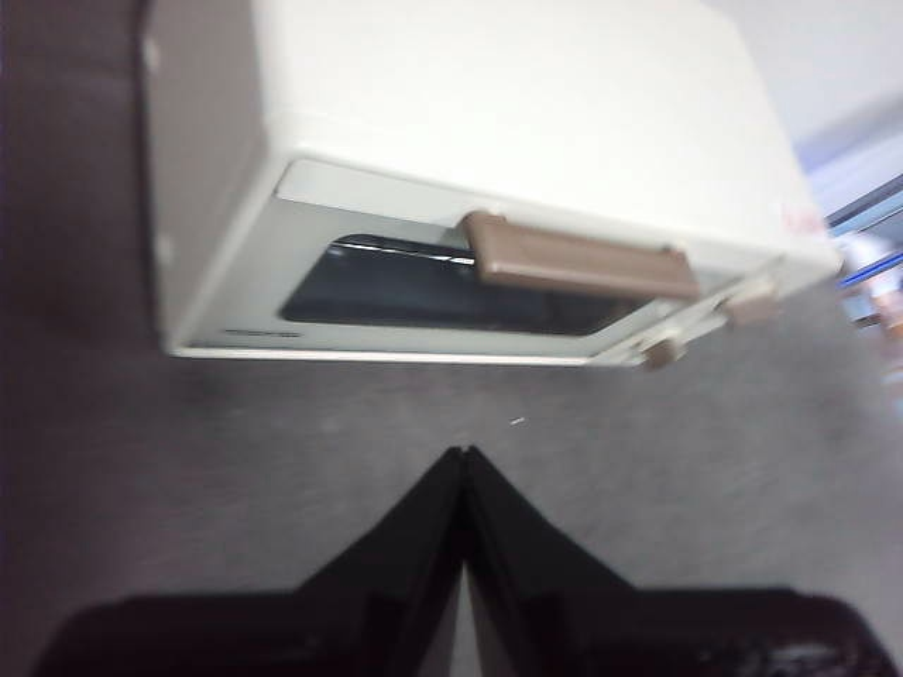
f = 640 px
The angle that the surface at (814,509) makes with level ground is 0 deg.
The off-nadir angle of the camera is 41 deg.
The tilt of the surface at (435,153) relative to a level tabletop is 3 deg.
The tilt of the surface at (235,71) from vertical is 2 deg.
